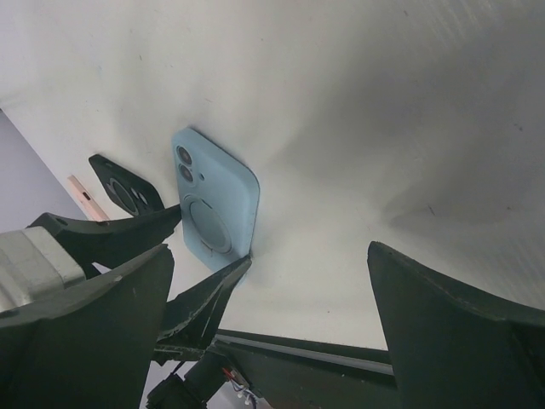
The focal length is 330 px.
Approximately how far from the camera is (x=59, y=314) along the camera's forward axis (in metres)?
0.072

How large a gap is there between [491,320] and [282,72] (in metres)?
0.124

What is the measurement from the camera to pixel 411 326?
103 mm

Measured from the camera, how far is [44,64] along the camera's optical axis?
1.207ft

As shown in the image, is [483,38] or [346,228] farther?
[346,228]

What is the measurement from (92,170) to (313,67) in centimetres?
45.9

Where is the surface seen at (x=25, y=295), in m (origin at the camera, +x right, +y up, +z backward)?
(-0.093, -0.032, -0.123)

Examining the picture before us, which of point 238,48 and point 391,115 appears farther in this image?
point 238,48

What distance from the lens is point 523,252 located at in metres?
0.120

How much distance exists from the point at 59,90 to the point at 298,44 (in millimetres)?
368

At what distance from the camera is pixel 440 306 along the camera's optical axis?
8.5 centimetres

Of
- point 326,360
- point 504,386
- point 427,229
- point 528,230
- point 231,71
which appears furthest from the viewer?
point 326,360

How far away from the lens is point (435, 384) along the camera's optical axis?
8.8 cm

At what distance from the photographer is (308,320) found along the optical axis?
274mm

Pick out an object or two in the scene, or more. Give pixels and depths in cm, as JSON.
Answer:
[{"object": "small pink strip", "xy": [85, 195], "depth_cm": 61.1}, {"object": "dark rail", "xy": [298, 354], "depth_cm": 34.3}, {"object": "light-blue silicone phone case", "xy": [217, 200], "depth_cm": 23.8}]

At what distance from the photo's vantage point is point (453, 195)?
0.413 feet

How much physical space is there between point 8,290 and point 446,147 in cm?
16.8

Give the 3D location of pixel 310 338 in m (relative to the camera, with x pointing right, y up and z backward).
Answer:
(0.033, -0.114, -0.293)
